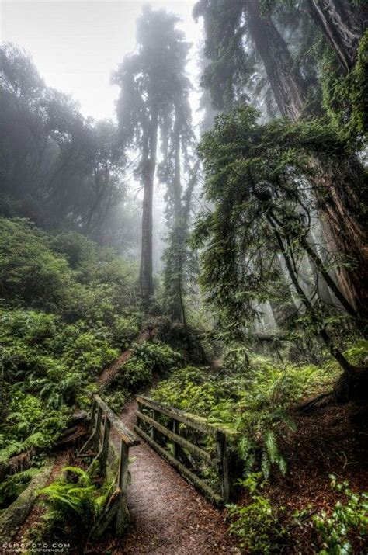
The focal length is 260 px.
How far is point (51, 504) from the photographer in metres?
3.29

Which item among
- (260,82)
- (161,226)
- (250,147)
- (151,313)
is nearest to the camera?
(250,147)

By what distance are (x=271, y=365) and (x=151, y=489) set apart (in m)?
6.28

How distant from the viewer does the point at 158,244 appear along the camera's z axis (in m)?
42.1

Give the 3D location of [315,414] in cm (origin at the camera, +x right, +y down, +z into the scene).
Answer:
(238, 247, 478)

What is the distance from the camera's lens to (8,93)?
2000 centimetres

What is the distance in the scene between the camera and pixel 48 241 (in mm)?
17047

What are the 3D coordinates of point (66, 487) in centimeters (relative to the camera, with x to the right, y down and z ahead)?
(-155, 277, 349)

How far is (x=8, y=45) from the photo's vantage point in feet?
63.6

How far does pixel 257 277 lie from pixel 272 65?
9.13 meters

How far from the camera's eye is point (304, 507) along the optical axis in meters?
3.13

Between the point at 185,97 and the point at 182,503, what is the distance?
23669mm

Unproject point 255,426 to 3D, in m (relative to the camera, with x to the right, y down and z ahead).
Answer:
(1.26, 2.62, 4.65)

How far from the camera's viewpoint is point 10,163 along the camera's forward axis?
21.1 metres

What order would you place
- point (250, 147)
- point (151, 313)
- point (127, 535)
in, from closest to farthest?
point (127, 535) < point (250, 147) < point (151, 313)

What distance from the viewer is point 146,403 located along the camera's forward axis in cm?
709

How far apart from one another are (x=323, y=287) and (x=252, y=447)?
1043 centimetres

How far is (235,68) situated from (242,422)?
12.9 metres

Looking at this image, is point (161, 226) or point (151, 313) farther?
point (161, 226)

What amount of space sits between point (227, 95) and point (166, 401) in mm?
12628

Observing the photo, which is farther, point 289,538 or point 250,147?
point 250,147

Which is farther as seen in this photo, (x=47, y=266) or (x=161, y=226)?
(x=161, y=226)

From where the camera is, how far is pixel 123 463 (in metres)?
3.65
